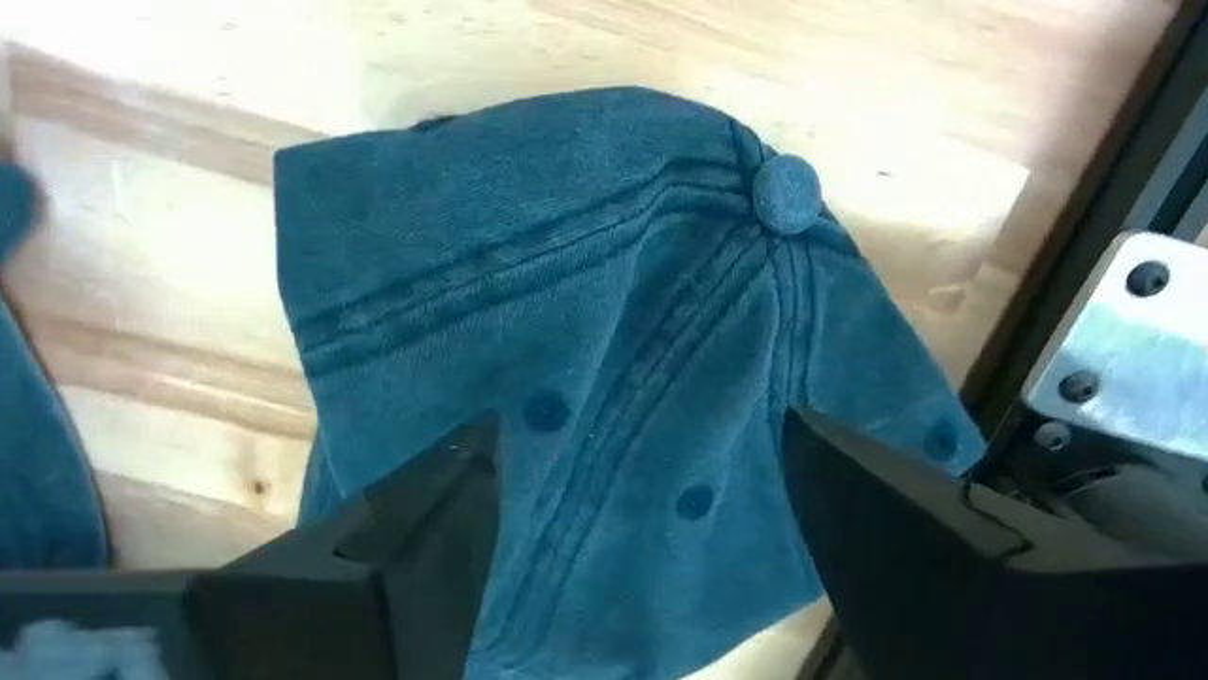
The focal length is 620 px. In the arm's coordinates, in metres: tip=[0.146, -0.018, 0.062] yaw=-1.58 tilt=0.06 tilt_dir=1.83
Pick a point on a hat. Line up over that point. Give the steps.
Hat: pixel (587, 359)
Where the gripper would land: (655, 360)
Gap right in the picture: about -0.016 m
Gap up in the picture: about 0.003 m
Picture right, in the arm's axes = (cos(yaw), sin(yaw)) = (cos(-1.58), sin(-1.58)) = (-0.009, -1.000)
Picture up, in the arm's axes = (-sin(yaw), cos(yaw)) = (1.000, -0.009)
Move = gap right * picture right + gap up * picture up = -0.016 * (-0.009, -1.000) + 0.003 * (1.000, -0.009) = (0.003, 0.016) m
New position = tip + move = (0.146, -0.018) + (0.003, 0.016) = (0.149, -0.002) m
Distance to move = sqrt(0.003^2 + 0.016^2) = 0.016 m
Lined up before the move (within 0.02 m)? 0.016 < 0.02, so yes
